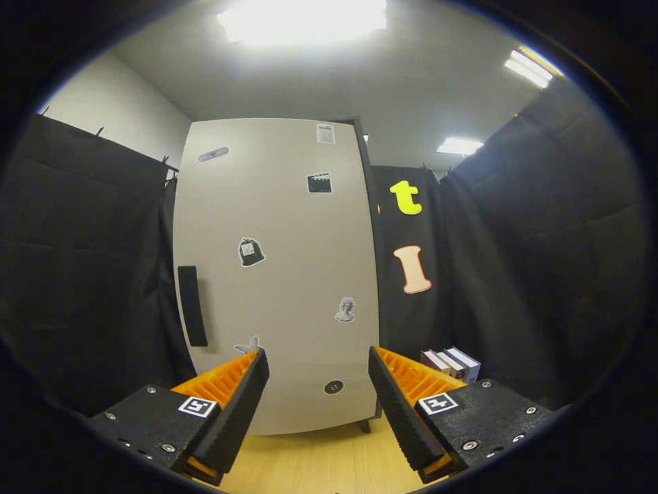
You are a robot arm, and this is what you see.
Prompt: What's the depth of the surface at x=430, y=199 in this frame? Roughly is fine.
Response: I'd say 129 centimetres.

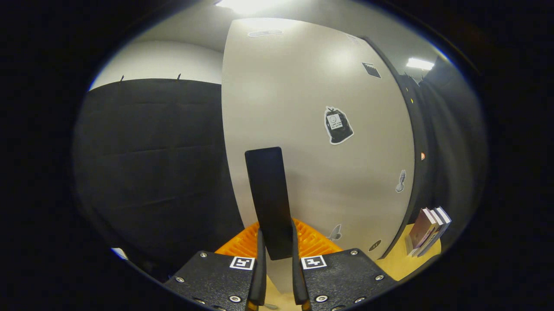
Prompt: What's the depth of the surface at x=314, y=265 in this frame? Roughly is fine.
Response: I'd say 6 centimetres.

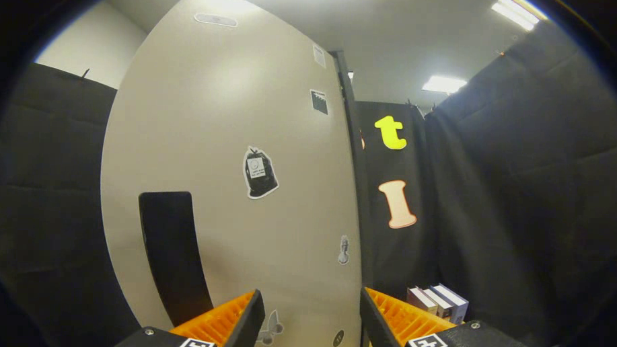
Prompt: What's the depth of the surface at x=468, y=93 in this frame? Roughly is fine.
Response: I'd say 83 centimetres.

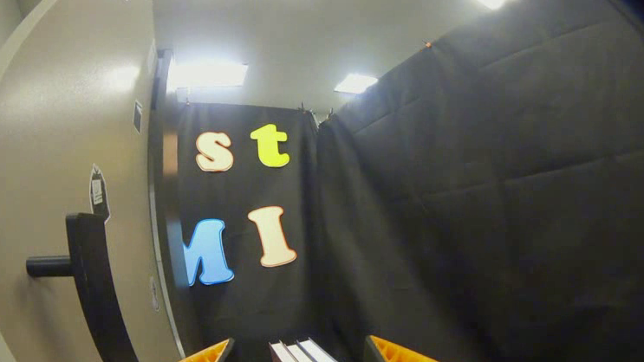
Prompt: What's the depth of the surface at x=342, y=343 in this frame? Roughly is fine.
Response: I'd say 94 centimetres.

